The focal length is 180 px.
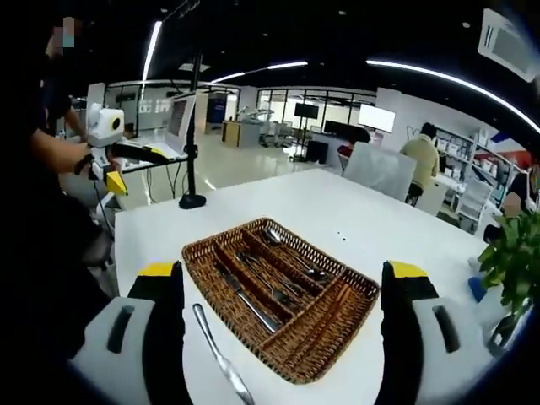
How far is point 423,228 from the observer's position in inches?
23.69

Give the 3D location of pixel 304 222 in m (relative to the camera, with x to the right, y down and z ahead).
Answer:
(0.082, 0.112, 0.577)

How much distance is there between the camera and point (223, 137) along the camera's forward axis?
533.2cm

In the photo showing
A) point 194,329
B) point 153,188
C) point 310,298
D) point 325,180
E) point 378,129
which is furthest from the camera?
point 378,129

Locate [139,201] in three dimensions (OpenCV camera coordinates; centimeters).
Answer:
(-184.8, 17.2, 183.5)

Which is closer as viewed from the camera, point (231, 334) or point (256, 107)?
point (231, 334)

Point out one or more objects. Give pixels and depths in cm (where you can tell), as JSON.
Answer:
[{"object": "brown wicker cutlery basket", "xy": [201, 250], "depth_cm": 36.4}, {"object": "knife", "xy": [245, 301], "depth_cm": 28.2}, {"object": "potted plant", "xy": [510, 254]}]

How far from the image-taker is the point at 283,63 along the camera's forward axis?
4014 millimetres

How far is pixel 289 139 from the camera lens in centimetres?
564.6

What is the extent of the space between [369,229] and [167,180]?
3036 mm

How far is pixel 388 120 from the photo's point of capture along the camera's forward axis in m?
2.474

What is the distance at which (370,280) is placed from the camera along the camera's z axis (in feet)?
0.981

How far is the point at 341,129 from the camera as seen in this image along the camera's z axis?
4372 mm

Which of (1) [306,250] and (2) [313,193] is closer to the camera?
(1) [306,250]

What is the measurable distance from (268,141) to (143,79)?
514.4 centimetres

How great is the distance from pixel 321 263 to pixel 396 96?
17.642 ft

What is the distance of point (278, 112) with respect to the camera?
5.917 m

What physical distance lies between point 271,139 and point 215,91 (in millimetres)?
2800
